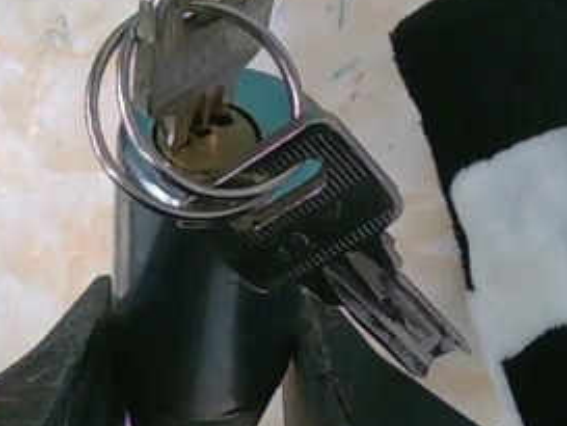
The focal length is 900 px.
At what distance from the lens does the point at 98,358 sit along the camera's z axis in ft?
0.367

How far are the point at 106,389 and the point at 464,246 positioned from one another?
0.183 metres

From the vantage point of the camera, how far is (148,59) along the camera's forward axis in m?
0.092

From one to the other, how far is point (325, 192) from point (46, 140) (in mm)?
229

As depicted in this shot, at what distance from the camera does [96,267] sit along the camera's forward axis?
303 millimetres

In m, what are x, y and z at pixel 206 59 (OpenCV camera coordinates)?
(-0.008, -0.017, 0.096)

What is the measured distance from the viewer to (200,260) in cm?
10.1

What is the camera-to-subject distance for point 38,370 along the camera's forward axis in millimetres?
101

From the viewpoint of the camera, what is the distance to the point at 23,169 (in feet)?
1.018

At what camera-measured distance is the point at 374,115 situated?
290 mm

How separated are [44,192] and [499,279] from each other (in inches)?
6.09

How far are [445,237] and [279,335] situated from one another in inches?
7.01

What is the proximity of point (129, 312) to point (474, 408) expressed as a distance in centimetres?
19.1

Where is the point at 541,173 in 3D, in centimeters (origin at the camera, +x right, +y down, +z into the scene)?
(7.1, -1.1, 25.5)

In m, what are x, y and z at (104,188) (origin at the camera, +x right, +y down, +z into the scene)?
(-0.061, -0.009, 0.304)

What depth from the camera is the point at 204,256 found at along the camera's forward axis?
10.1cm

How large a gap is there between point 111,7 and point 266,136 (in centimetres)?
22.8

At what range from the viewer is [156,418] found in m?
0.118
